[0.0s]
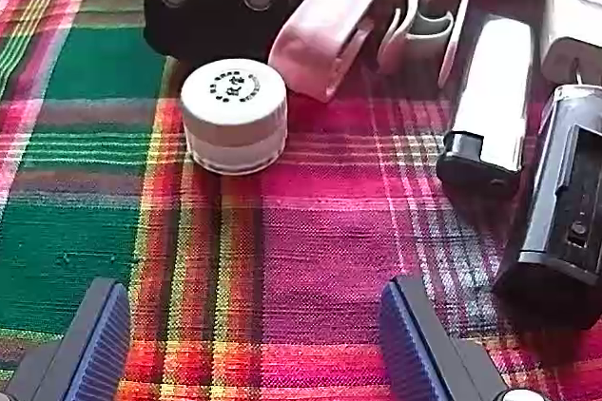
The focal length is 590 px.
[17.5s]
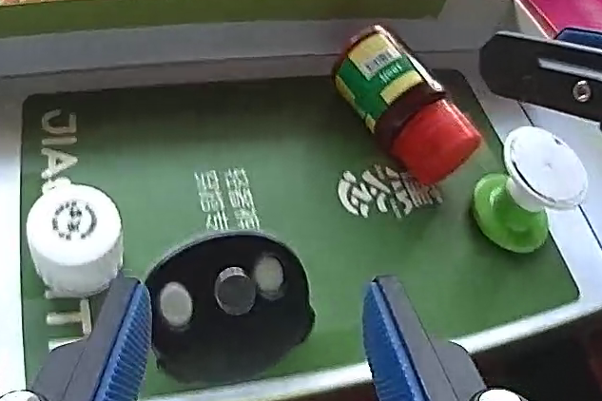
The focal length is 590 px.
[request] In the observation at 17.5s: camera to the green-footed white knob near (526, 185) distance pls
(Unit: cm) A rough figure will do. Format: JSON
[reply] {"estimate_cm": 17}
